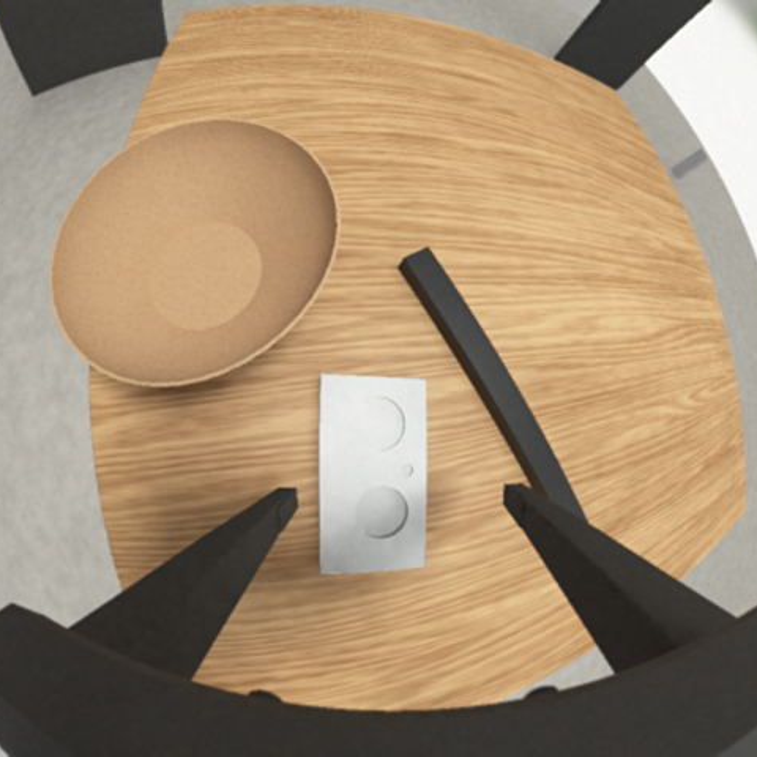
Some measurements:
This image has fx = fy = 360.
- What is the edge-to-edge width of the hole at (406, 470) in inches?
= 0.3
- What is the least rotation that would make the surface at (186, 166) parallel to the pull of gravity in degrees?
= 36
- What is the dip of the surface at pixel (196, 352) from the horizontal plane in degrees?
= 47
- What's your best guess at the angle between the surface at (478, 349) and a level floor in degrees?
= 0
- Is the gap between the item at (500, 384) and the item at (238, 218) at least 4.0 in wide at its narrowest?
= Nope.
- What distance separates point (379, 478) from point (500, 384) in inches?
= 3.7
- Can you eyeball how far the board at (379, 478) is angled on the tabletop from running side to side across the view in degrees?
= 89
